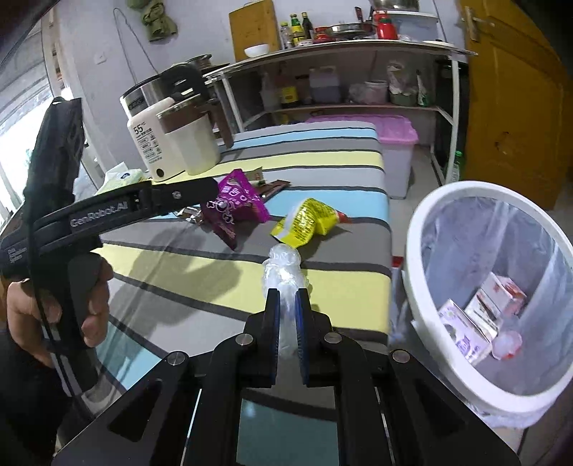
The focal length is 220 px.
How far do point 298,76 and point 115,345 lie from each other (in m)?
1.340

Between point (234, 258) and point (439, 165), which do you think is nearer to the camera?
point (234, 258)

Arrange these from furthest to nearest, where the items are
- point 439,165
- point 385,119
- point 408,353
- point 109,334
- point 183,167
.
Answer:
point 439,165 → point 385,119 → point 183,167 → point 109,334 → point 408,353

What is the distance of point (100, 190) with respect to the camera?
336mm

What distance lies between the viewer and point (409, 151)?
2.364 feet

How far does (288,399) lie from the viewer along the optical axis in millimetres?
103

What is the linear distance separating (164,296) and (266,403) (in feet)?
0.442

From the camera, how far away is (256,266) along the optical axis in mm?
181

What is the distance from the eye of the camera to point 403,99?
80.6cm

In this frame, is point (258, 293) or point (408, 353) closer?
point (408, 353)

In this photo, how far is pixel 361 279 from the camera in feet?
0.493

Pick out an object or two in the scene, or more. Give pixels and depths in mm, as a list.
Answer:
- yellow wrapper (308, 222): 164 mm
- tissue pack (122, 177): 360 mm

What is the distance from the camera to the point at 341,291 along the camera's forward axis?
5.81 inches

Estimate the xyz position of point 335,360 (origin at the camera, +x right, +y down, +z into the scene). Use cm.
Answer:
(1.8, 4.3, 6.9)

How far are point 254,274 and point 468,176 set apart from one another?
3.941 ft

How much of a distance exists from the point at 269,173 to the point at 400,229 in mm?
730

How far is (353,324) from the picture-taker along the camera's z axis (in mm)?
128

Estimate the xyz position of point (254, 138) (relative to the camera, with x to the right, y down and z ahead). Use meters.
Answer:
(-0.063, -0.217, 0.427)
